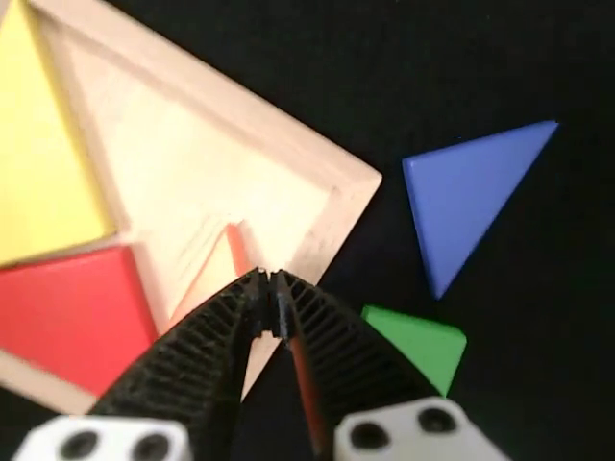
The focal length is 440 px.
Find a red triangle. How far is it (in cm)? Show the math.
Position in the image: (77, 317)
Edge pixels: (63, 259), (89, 392)
Span in pixels = √((89 − 63)² + (392 − 259)²) = 136 px
Real span ≈ 4.6 cm
Depth = focal length × real span ÷ span in pixels = 440 × 4.6 ÷ 136 = 14.9 cm
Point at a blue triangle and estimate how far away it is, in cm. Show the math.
Position in the image: (471, 192)
Edge pixels: (416, 156), (499, 212)
Span in pixels = √((499 − 416)² + (212 − 156)²) = 100 px
Real span ≈ 3.4 cm
Depth = focal length × real span ÷ span in pixels = 440 × 3.4 ÷ 100 = 15.0 cm
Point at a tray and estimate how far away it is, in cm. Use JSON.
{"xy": [317, 163], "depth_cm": 13.6}
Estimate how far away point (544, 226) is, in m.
0.15
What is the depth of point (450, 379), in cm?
14.8
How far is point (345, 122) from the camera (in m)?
0.14
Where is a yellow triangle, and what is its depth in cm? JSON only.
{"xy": [38, 163], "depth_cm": 13.1}
